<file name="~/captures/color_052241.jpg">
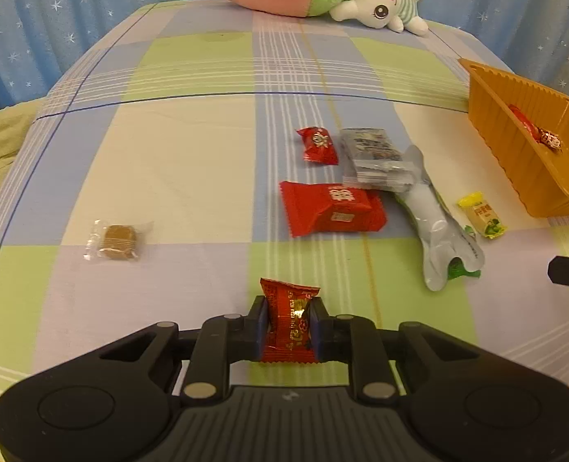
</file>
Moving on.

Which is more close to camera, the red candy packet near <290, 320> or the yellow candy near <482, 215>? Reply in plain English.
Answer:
Of the yellow candy near <482, 215> and the red candy packet near <290, 320>, the one nearer the lens is the red candy packet.
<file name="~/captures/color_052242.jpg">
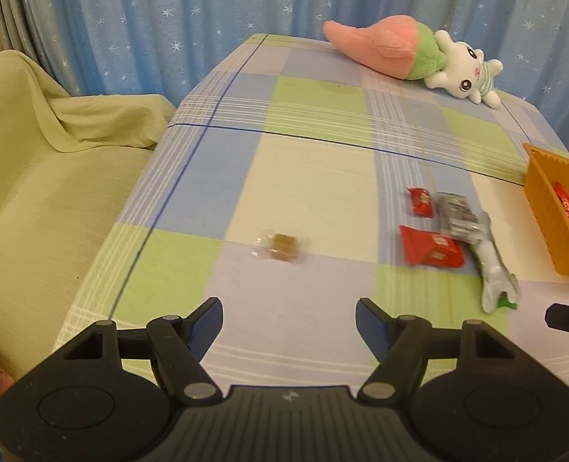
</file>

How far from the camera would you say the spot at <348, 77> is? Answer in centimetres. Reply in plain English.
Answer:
In camera coordinates, the spot at <348, 77> has a depth of 51.4 cm.
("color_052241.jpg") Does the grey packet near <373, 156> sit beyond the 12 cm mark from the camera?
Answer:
Yep
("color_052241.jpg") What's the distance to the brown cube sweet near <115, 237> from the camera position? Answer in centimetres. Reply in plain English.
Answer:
Seen from the camera, the brown cube sweet near <115, 237> lies at a depth of 18.2 cm.
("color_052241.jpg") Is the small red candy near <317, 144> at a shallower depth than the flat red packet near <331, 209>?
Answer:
Nope
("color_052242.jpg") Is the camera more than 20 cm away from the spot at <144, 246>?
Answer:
Yep
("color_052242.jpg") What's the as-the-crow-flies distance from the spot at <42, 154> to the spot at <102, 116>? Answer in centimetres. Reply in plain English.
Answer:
Between the spot at <42, 154> and the spot at <102, 116>, the distance is 31.7 cm.
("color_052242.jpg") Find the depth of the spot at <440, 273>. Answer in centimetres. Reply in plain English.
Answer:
The spot at <440, 273> sits 27.6 cm from the camera.
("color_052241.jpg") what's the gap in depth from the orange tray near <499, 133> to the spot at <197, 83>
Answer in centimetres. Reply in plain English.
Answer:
Depth-wise, the spot at <197, 83> exceeds the orange tray near <499, 133> by 5.0 cm.
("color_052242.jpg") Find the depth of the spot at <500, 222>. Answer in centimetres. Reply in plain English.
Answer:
The scene depth at the spot at <500, 222> is 32.2 cm.
